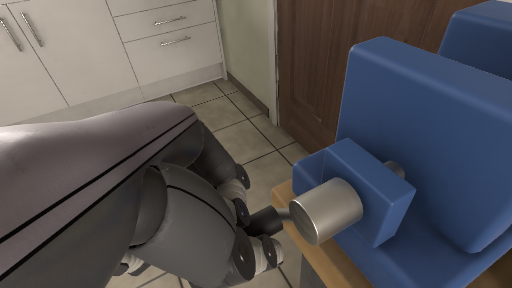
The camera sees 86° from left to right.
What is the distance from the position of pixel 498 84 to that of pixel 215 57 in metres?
2.00

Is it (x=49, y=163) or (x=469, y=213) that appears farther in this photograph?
(x=469, y=213)

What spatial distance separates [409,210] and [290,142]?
54.36 inches

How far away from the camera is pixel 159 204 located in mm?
73

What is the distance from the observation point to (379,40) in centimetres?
13.6

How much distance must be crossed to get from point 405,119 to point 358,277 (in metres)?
0.09

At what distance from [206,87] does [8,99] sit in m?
1.15

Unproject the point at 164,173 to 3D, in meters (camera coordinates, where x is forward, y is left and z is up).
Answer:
(0.078, 0.026, -0.008)

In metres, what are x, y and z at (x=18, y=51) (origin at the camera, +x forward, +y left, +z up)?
(1.420, 1.231, 0.480)

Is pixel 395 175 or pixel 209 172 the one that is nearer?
pixel 395 175

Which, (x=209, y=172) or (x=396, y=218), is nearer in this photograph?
(x=396, y=218)

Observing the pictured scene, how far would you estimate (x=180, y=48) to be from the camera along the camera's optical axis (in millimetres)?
1812

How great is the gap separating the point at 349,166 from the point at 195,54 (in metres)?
1.93

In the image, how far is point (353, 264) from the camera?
0.503 ft

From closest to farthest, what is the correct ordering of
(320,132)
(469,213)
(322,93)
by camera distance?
(469,213)
(322,93)
(320,132)

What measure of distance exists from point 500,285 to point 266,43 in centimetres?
138.6

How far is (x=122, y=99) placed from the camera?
1.88m

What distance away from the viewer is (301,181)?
0.559ft

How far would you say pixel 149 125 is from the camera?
8.6 cm

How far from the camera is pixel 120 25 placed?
157.5 centimetres

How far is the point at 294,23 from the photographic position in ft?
3.77

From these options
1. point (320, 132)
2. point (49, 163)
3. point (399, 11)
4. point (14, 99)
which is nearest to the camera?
point (49, 163)

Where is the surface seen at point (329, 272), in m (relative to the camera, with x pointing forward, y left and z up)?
(0.158, -0.043, -0.074)
